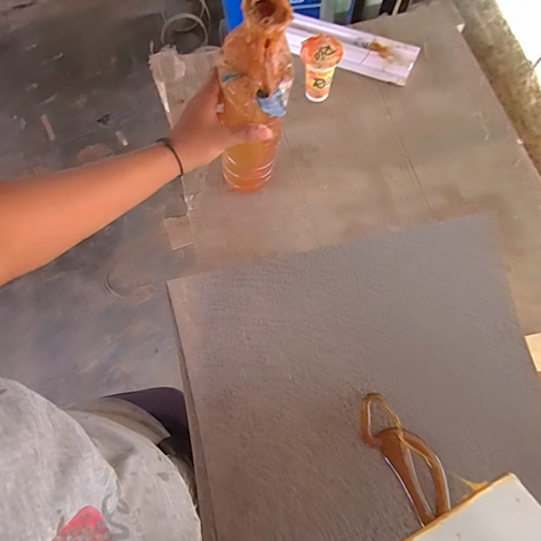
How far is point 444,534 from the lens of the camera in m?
0.29

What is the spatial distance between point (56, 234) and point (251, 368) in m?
0.26

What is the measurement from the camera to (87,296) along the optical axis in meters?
1.43

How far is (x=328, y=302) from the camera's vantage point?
0.46 meters

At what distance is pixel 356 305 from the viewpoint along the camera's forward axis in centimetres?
46.4

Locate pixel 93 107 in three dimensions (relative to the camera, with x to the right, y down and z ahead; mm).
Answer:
(-809, -746, 1740)

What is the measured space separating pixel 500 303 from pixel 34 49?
7.563 ft

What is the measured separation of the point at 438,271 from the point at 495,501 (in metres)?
0.26

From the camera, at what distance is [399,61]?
0.71 metres

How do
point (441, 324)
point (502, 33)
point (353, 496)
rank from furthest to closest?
point (502, 33), point (441, 324), point (353, 496)

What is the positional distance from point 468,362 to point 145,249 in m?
1.27

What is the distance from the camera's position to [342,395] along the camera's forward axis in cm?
45.2

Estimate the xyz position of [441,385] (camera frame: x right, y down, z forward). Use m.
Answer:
(0.206, 0.139, 0.461)

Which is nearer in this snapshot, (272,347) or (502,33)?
(272,347)

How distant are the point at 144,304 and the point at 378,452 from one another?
116.7cm

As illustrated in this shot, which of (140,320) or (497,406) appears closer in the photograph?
(497,406)

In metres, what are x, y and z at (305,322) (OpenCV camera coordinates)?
(0.042, 0.062, 0.459)

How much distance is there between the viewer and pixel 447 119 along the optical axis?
699 millimetres

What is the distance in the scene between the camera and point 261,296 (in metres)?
0.45

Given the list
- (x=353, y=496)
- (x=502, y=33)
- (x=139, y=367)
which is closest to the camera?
(x=353, y=496)

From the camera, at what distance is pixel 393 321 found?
18.43 inches

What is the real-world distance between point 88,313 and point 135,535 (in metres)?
1.27

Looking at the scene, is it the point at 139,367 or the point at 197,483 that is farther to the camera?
the point at 139,367
